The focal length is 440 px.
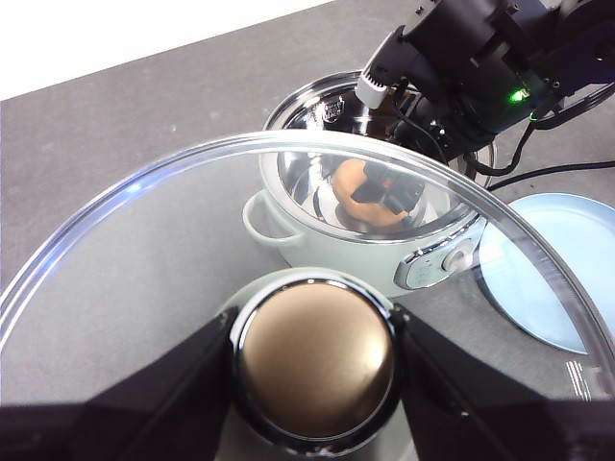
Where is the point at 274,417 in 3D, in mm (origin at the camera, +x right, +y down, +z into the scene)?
(-9, 41, 97)

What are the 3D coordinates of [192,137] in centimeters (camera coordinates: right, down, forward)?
(-18.6, -14.3, 66.7)

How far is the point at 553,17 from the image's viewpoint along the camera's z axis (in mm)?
275

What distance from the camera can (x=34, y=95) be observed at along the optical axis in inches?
29.66

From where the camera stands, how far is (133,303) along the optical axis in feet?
1.699

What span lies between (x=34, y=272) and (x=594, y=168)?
643 mm

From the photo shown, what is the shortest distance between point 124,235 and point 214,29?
45.0cm

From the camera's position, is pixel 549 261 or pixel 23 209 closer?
pixel 549 261

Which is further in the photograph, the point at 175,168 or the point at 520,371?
the point at 520,371

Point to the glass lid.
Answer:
(145, 270)

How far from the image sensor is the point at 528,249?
16.4cm

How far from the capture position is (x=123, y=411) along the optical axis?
6.6cm

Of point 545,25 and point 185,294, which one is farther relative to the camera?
point 185,294

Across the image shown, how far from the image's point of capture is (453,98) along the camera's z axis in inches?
13.00

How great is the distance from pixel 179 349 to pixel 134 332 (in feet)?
1.445

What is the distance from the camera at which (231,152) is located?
0.177 m

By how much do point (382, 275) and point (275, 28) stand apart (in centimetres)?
57.7

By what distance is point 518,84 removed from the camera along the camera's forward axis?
11.73 inches

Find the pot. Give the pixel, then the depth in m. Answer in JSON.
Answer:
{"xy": [336, 257], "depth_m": 0.410}
